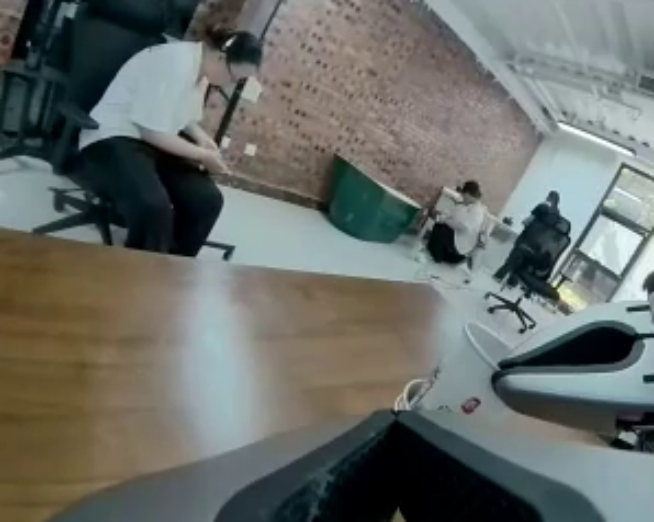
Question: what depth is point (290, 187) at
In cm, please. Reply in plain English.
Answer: The camera sees point (290, 187) at a depth of 327.9 centimetres.

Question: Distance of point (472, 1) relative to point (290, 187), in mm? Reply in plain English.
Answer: The real-world distance between point (290, 187) and point (472, 1) is approximately 2908 millimetres.

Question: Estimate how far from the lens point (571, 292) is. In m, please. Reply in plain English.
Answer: The distance from the camera to point (571, 292) is 4.141 metres.

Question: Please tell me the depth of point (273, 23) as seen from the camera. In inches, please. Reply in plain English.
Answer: Relative to the camera, point (273, 23) sits at a depth of 92.4 inches.

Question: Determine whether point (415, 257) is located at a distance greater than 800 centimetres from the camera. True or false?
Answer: False

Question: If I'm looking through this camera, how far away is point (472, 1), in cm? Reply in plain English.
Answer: Along the camera's viewing axis, point (472, 1) is 280.3 centimetres out.

